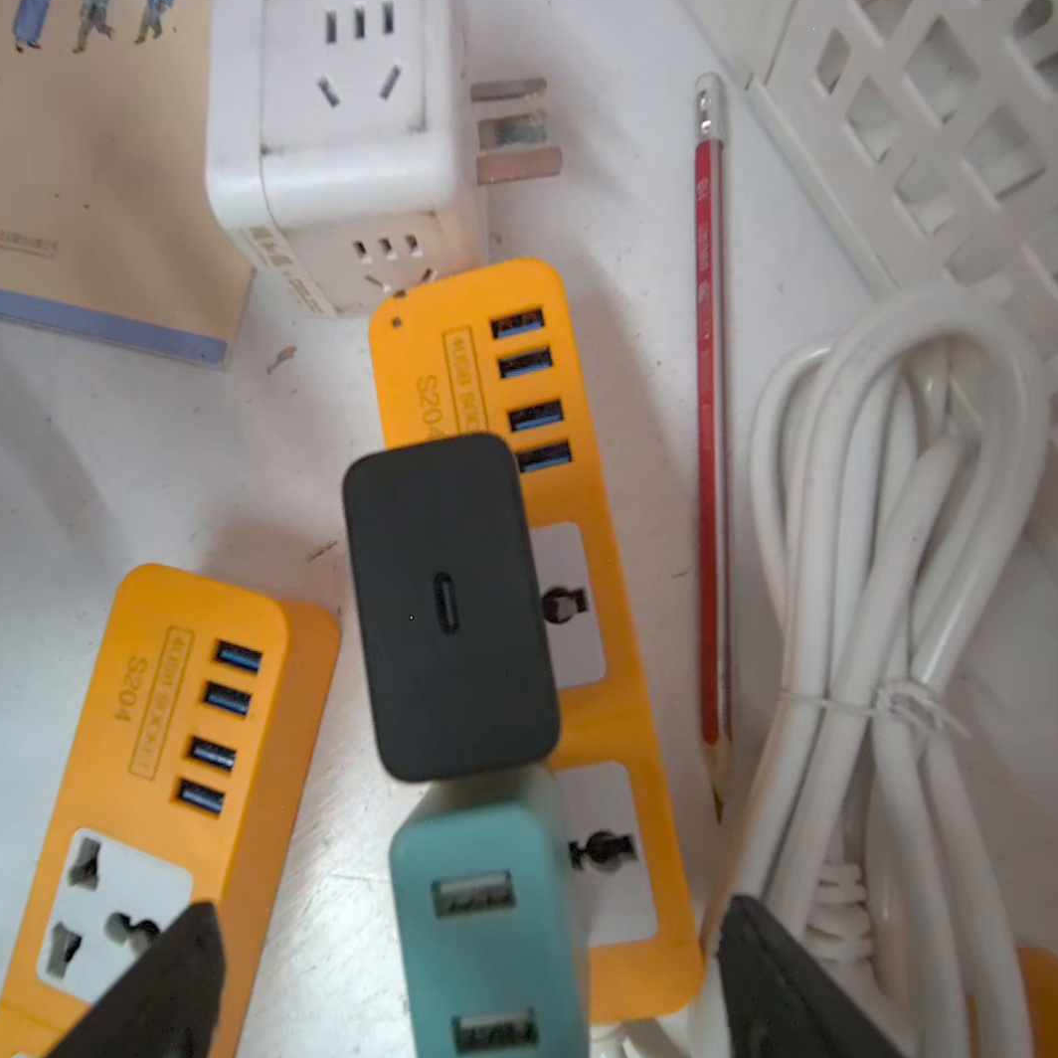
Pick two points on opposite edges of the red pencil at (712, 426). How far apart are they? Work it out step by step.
Real size ≈ 18.7 cm
Edges: (709, 74), (716, 814)
Size in the image = √((716 - 709)² + (814 - 74)²) = 740 px
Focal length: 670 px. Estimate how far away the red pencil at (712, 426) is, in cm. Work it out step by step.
Distance from the camera = focal length · real size / size in the image = 670 · 18.7 / 740 = 16.9 cm
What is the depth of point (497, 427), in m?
0.156
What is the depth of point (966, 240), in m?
0.140
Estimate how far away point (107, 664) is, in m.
0.164
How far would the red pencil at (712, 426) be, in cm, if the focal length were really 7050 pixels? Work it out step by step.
Distance from the camera = focal length · real size / size in the image = 7050 · 18.7 / 740 = 178.2 cm
